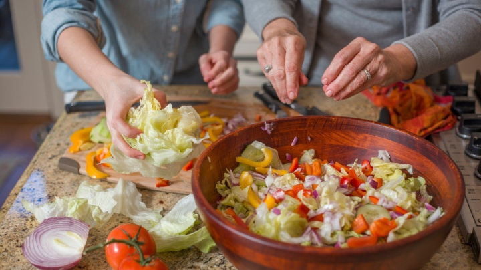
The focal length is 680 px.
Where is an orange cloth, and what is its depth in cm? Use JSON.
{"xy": [414, 107], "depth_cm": 122.3}
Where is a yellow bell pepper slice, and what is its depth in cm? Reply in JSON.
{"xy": [258, 164], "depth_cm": 96.2}
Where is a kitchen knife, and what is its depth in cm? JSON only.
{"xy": [101, 105], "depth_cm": 127.0}
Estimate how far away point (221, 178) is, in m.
0.94
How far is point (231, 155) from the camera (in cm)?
96.2
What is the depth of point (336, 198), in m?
0.87
